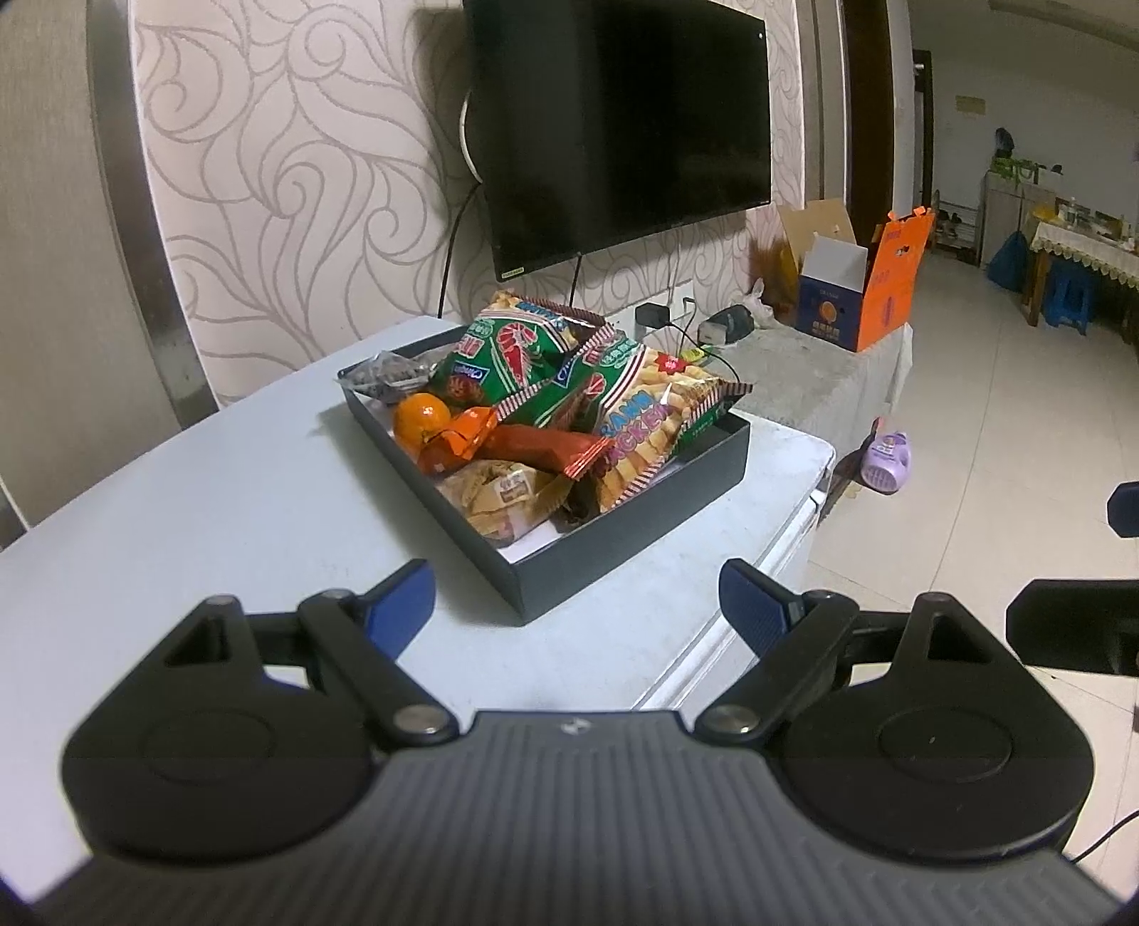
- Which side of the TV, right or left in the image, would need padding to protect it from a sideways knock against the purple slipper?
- Right
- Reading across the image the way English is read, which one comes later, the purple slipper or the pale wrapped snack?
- The purple slipper
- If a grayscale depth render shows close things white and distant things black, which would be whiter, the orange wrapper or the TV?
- The orange wrapper
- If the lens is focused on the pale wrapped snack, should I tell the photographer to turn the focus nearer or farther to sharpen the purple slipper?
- Farther
